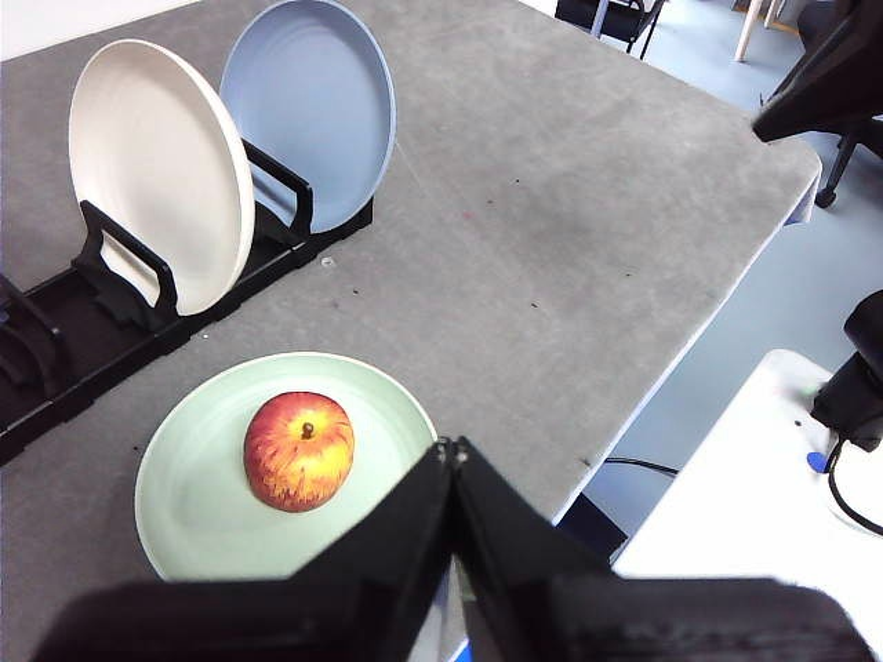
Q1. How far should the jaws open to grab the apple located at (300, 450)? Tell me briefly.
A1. Close to 0.068 m.

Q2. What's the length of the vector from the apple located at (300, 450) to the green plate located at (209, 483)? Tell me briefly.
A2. Close to 0.088 m.

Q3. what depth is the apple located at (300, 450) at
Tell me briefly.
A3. 0.392 m or so.

